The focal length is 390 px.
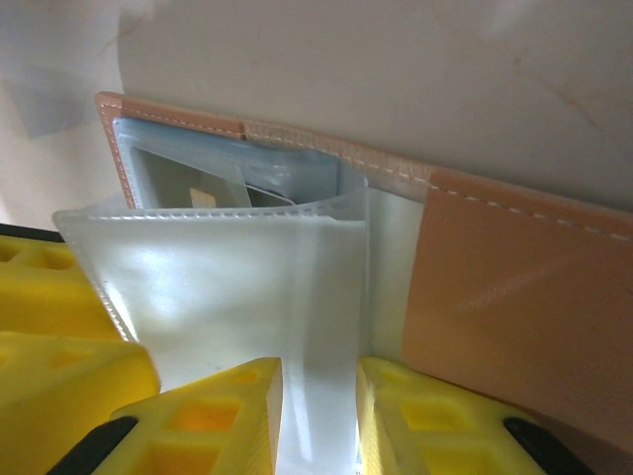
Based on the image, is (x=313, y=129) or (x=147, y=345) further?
(x=147, y=345)

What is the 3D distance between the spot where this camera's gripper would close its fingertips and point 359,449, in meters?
0.03

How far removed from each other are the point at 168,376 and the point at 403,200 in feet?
0.26

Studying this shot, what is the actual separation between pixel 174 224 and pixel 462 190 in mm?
55

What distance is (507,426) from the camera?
6.1 cm

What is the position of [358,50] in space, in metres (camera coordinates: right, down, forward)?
(0.007, -0.030, 0.062)

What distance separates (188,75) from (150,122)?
0.02 meters

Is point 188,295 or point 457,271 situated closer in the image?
point 457,271

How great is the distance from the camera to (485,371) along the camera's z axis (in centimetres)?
6.9

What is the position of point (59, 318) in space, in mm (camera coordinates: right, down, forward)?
(-61, 19, 92)

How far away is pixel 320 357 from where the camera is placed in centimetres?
9.1

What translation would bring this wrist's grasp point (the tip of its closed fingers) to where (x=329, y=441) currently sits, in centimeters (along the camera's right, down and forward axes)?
(0.3, 2.3, 1.3)

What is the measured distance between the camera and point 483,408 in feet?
0.22

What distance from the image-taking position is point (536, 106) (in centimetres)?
5.0

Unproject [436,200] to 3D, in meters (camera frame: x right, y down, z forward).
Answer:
(0.019, -0.006, 0.062)

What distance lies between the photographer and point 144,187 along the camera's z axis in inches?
4.08

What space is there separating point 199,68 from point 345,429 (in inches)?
3.80

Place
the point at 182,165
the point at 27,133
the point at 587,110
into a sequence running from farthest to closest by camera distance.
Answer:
the point at 27,133 → the point at 182,165 → the point at 587,110

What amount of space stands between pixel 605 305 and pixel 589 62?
0.105ft

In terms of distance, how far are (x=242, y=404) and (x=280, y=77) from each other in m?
0.06

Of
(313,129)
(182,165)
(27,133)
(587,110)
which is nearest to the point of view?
(587,110)

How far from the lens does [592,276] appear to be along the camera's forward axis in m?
0.05

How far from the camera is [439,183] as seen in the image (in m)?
0.06

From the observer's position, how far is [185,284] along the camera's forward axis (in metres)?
0.09

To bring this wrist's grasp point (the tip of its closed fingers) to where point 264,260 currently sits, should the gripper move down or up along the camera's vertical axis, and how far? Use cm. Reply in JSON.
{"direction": "up", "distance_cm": 2.9}

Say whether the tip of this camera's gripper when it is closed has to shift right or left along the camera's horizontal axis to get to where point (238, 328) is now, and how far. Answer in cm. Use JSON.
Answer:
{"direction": "left", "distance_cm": 1.9}
